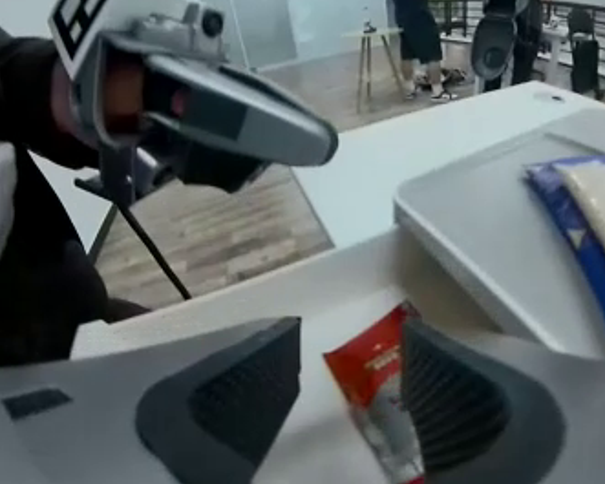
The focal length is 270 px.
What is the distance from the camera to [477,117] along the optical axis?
1.138 ft

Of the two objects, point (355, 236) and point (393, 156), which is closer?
point (355, 236)

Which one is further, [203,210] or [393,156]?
[203,210]

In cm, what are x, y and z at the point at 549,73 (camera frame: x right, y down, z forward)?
(176.8, -115.3, 126.4)

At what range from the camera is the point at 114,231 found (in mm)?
1804

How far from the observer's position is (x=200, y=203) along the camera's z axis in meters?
1.799

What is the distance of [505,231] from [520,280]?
1.11 inches

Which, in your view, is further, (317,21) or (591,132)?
(317,21)

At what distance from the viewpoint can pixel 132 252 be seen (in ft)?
5.178

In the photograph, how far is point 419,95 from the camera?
236.6 centimetres

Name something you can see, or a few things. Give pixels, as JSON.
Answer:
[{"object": "red packets", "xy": [375, 377]}]

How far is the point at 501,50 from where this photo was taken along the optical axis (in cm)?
120.8

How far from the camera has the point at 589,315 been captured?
70 millimetres

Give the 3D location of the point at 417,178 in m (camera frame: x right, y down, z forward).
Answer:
(0.065, -0.035, 0.145)

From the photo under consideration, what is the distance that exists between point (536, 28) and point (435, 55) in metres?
0.965

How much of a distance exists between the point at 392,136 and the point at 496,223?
286 mm

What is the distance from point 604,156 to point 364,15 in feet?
20.649

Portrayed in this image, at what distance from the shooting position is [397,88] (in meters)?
2.622
